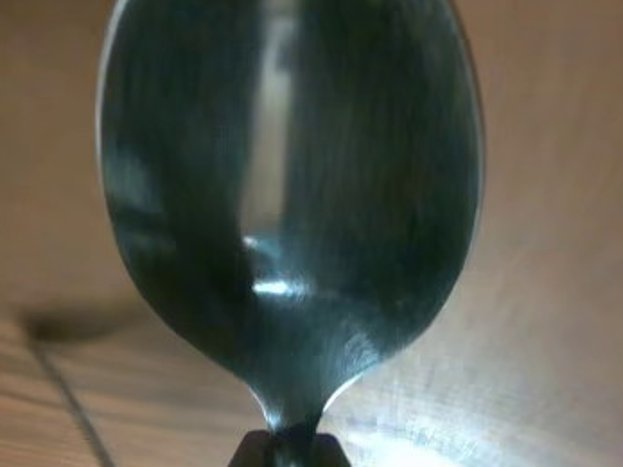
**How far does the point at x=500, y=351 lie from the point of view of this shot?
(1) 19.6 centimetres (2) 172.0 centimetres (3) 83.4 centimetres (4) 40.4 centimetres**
(1)

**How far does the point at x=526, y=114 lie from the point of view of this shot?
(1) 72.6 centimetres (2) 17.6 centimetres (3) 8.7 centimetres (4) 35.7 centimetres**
(2)

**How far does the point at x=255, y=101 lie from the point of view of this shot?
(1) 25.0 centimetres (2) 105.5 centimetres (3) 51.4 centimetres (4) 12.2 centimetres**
(4)

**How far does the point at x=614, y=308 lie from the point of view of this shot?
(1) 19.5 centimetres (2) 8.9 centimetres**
(1)

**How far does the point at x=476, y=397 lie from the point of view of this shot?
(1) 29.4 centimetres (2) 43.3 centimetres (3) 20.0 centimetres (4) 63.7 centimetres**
(3)

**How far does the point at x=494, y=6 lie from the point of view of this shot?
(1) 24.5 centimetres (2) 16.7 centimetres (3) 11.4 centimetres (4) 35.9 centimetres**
(2)

